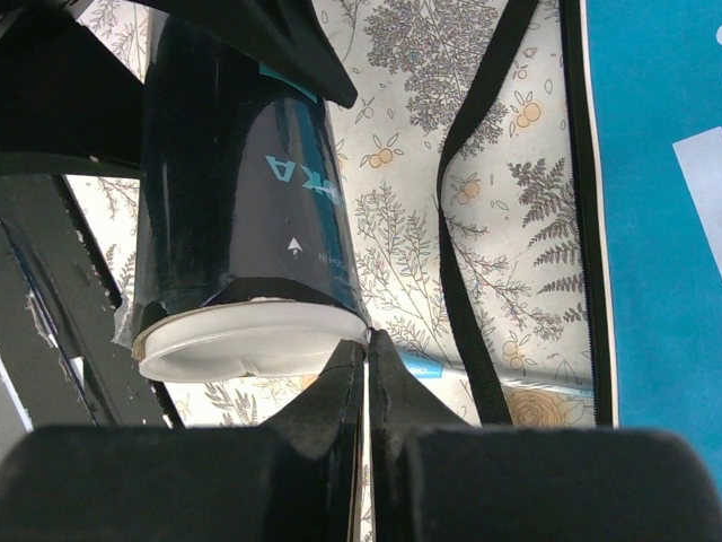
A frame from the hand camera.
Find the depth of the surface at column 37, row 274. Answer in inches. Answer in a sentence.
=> The camera is separated from the surface at column 37, row 274 by 15.7 inches.
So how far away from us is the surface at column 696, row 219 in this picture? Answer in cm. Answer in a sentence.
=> From where the picture was taken, the surface at column 696, row 219 is about 26.3 centimetres away.
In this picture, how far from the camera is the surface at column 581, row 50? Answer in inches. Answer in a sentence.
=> In camera coordinates, the surface at column 581, row 50 has a depth of 10.7 inches.
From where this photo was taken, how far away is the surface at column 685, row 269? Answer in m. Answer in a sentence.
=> The estimated depth of the surface at column 685, row 269 from the camera is 0.263 metres.
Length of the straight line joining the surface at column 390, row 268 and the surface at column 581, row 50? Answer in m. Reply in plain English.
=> Straight-line distance, the surface at column 390, row 268 to the surface at column 581, row 50: 0.171 metres.
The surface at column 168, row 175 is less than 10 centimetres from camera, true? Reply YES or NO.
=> NO
